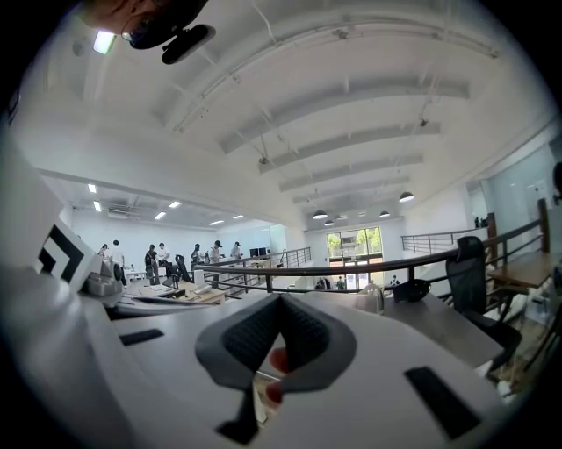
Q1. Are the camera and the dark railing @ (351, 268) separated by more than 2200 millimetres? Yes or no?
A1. No.

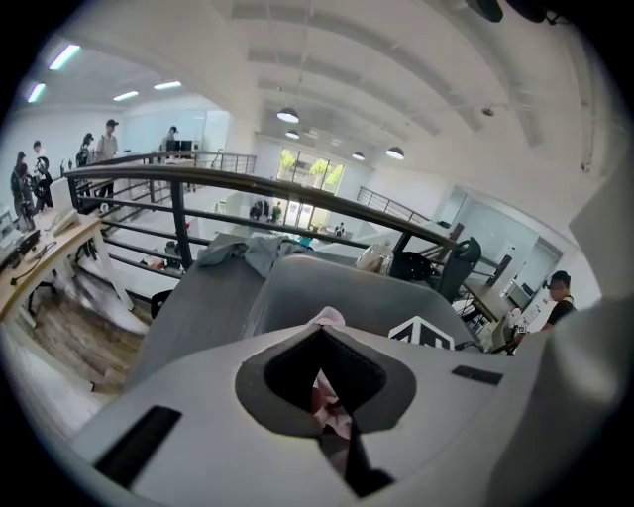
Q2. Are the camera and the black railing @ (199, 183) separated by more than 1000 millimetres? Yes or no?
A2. No.

